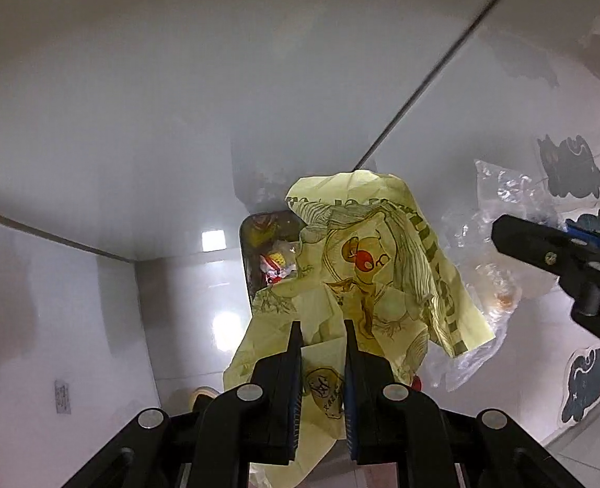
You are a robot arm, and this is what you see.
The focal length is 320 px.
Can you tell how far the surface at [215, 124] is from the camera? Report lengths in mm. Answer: 186 mm
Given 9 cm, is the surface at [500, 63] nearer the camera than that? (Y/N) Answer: N
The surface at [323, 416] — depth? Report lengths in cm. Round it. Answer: 10 cm
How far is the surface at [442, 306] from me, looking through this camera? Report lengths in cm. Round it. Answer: 11 cm
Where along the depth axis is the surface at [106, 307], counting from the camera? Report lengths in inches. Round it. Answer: 19 in
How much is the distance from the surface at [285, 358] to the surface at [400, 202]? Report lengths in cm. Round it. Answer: 8 cm
